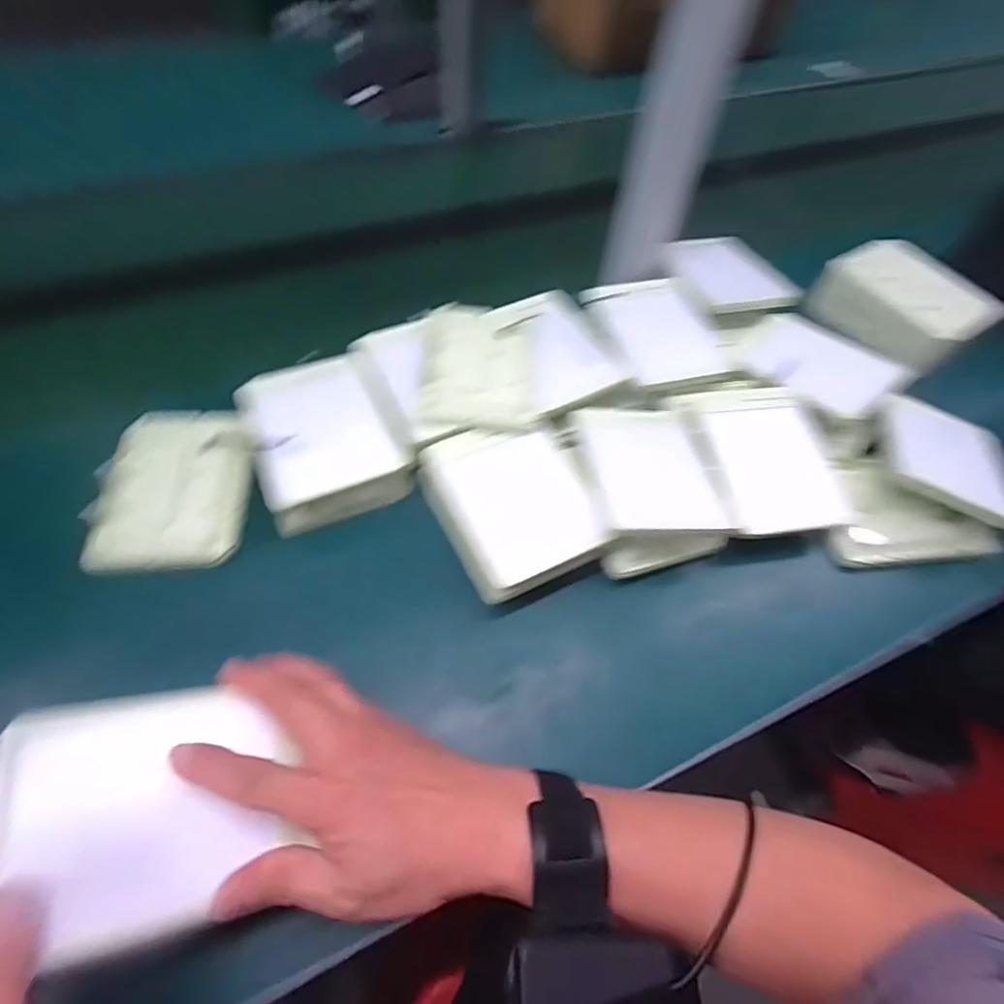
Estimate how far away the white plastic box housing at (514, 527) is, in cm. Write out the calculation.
Edges: (471, 431), (547, 582)
Physical size ≈ 13.6 cm
Apparent size = √((547 − 471)² + (582 − 431)²) = 169 px
Focal length ≈ 540 px
Distance = focal length × physical size / apparent size = 540 × 13.6 / 169 = 43.5 cm
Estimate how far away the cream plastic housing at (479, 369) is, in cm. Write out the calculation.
Edges: (479, 309), (479, 429)
Physical size ≈ 10.3 cm
Apparent size = 429 − 309 = 120 px
Distance = focal length × physical size / apparent size = 540 × 10.3 / 120 = 46.4 cm
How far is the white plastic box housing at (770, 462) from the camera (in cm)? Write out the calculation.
Edges: (734, 392), (800, 533)
Physical size ≈ 13.0 cm
Apparent size = √((800 − 734)² + (533 − 392)²) = 156 px
Distance = focal length × physical size / apparent size = 540 × 13.0 / 156 = 45.0 cm
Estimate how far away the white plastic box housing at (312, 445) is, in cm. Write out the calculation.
Edges: (295, 366), (346, 519)
Physical size ≈ 13.4 cm
Apparent size = √((346 − 295)² + (519 − 366)²) = 161 px
Distance = focal length × physical size / apparent size = 540 × 13.4 / 161 = 44.9 cm
